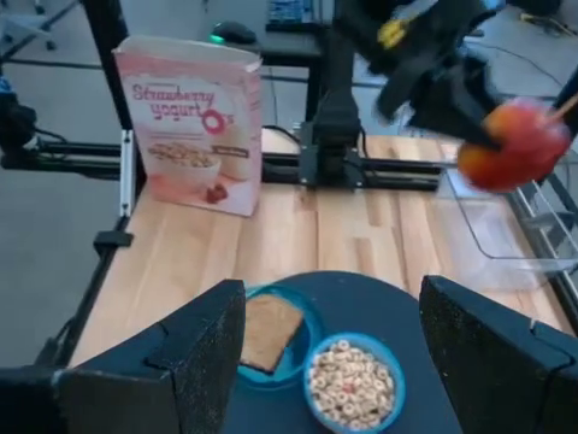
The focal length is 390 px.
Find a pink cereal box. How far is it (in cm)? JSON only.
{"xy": [192, 80], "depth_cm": 54.8}
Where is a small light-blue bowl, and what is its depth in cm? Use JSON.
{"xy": [360, 341], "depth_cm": 50.0}
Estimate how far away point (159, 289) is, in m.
0.59
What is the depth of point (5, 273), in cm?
154.8
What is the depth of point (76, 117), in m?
2.28
